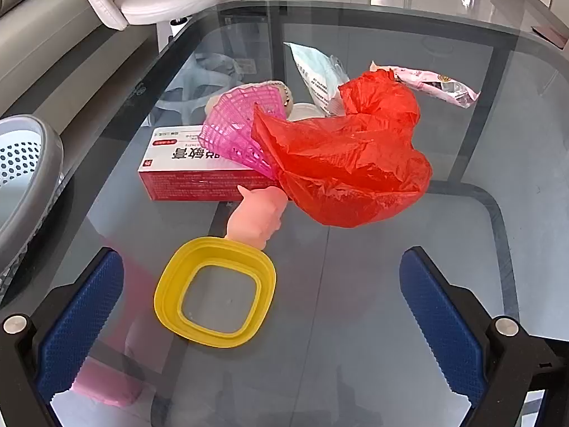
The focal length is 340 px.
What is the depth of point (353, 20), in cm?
52.3
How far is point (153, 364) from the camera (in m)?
0.19
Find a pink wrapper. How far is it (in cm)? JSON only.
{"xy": [422, 81], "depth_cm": 31.9}
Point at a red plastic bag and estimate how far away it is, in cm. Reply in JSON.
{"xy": [350, 169], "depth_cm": 15.0}
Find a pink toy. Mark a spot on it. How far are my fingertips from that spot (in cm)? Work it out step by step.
Where the fingertips would meet: pixel (264, 259), depth ≈ 12.9 cm
Pink toy: pixel (254, 220), depth ≈ 22.3 cm
Forward = object depth − fingertip depth = 22.3 − 12.9 = 9.4 cm
Right of the fingertips ≈ -0.5 cm
Down from the fingertips ≈ 0.0 cm
Distance = √(forward² + right² + down²) = √(9.4² + (-0.5)² + 0.0²) = 9.4 cm
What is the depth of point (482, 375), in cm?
5.2
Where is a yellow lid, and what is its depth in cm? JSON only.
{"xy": [202, 252], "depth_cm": 22.6}
